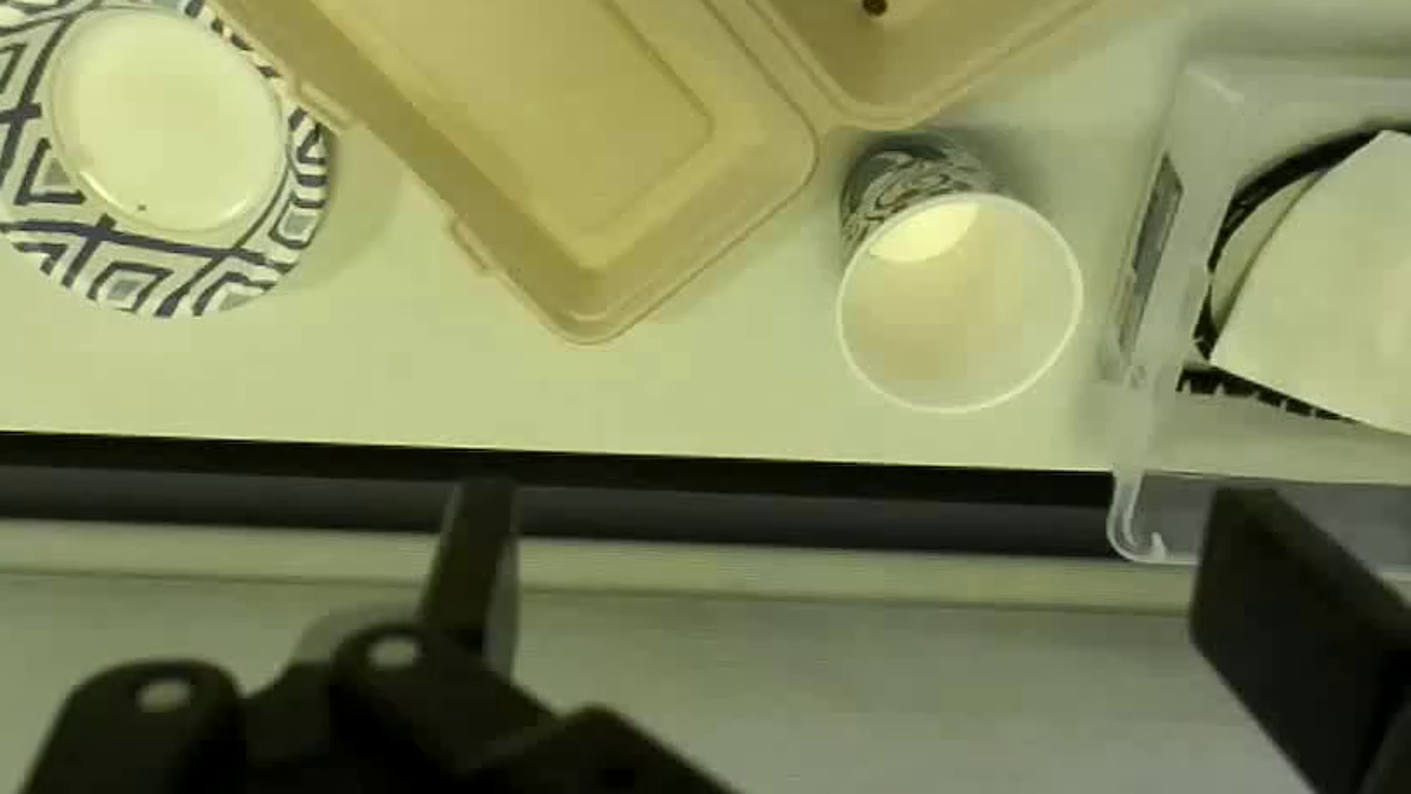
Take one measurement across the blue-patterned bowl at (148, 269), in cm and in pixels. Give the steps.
Actual span ≈ 13.3 cm
Opposite edges: (23, 253), (242, 38)
Span in pixels = sqrt((242 - 23)^2 + (253 - 38)^2) = 307 px
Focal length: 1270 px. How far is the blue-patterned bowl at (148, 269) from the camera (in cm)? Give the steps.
Distance = focal length * actual span / span in pixels = 1270 * 13.3 / 307 = 55.0 cm
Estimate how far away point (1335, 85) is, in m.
0.509
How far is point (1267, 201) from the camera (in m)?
0.546
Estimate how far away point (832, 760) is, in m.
0.579
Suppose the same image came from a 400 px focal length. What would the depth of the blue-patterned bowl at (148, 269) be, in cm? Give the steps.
Distance = focal length * actual span / span in pixels = 400 * 13.3 / 307 = 17.3 cm
